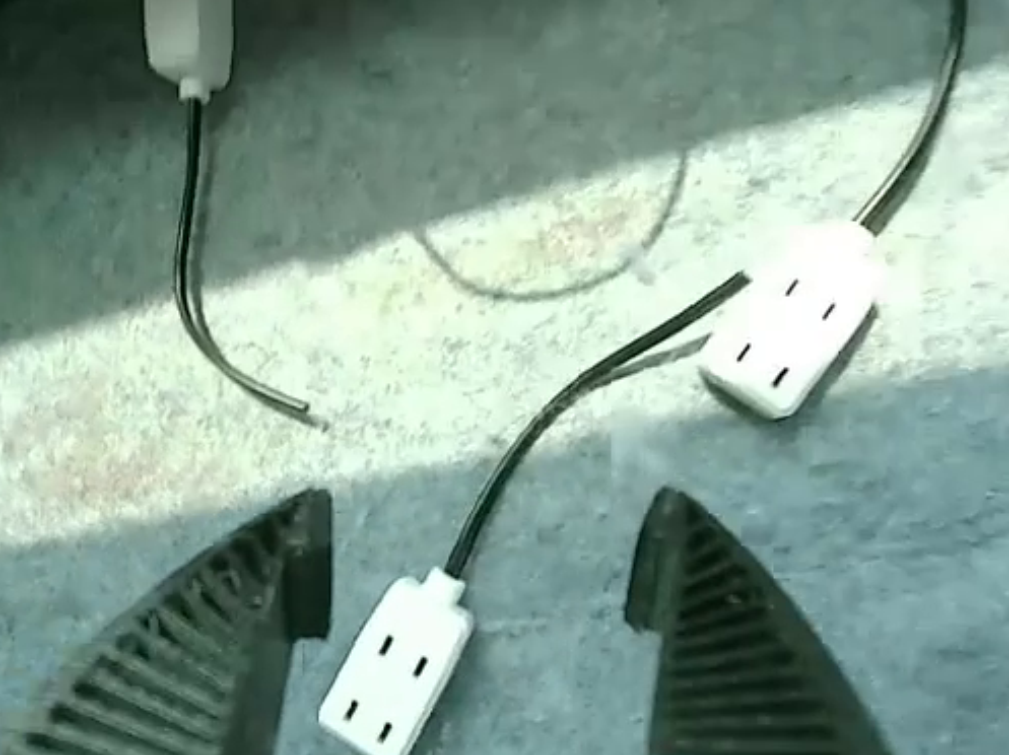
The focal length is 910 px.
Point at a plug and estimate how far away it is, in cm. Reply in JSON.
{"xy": [409, 646], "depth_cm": 27.4}
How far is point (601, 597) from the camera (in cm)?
28.1
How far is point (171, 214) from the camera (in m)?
0.33
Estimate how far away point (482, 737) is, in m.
0.28
